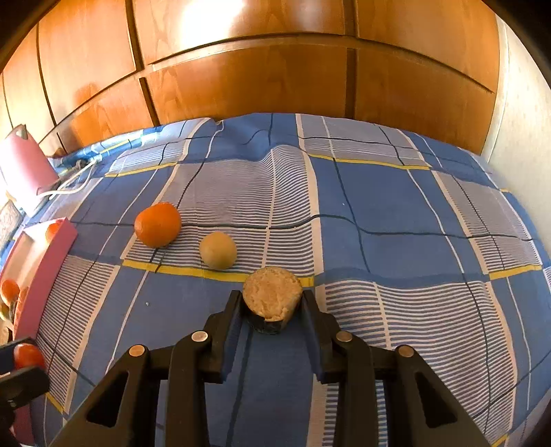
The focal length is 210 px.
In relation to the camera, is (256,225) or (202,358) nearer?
(202,358)

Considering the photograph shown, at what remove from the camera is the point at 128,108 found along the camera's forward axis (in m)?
0.317

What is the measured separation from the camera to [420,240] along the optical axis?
0.147 meters

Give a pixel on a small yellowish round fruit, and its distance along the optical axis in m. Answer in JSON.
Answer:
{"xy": [218, 249], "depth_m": 0.139}

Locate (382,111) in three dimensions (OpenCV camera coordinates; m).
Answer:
(0.208, -0.241, 0.304)

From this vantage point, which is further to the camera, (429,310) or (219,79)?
(219,79)

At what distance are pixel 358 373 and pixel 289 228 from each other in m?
0.120

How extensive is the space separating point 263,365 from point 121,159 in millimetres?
391

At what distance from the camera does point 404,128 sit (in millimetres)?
316

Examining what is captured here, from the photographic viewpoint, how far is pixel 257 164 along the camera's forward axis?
22.9 centimetres

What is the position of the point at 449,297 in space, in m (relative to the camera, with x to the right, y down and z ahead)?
(0.131, 0.042, 0.111)

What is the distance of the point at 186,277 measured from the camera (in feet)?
0.474

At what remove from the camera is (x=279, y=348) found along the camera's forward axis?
108mm

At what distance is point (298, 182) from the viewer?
0.593ft

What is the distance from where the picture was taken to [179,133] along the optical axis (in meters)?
0.302

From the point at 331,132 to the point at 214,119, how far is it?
22.9cm

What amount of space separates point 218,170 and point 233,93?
20.1cm

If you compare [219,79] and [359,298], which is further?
[219,79]
